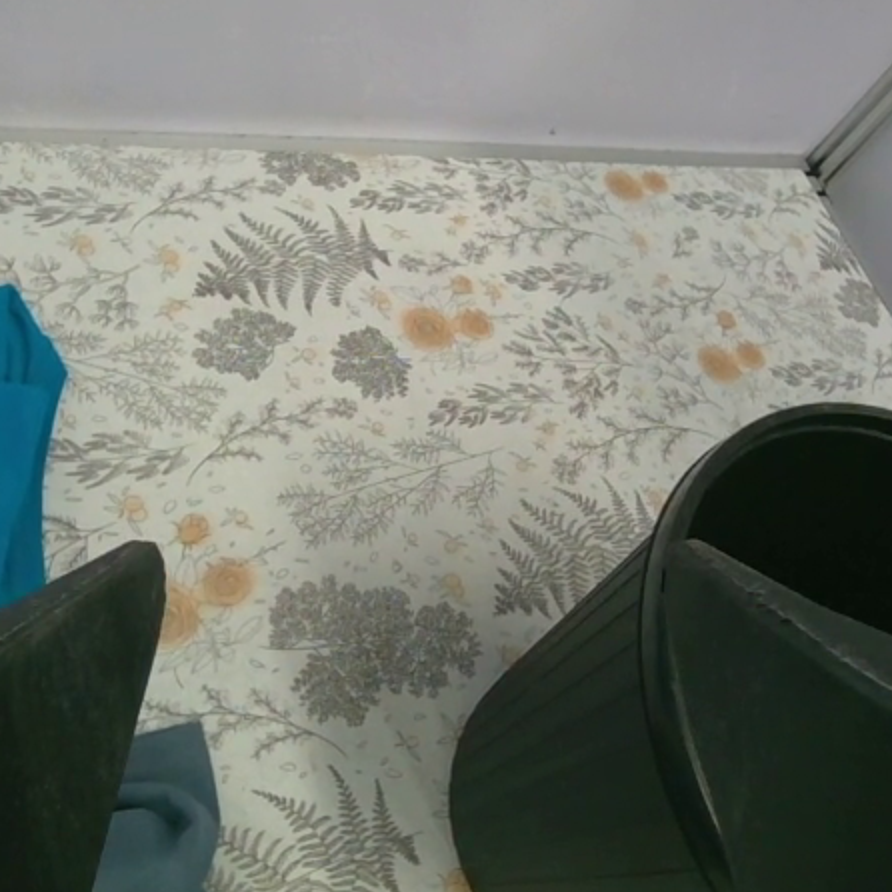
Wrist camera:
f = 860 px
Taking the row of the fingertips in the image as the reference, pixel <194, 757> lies below it.
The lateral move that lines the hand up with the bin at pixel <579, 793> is 5.7 cm right.
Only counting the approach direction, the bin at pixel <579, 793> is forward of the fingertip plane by 2.3 cm.
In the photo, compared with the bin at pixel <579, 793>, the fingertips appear higher.
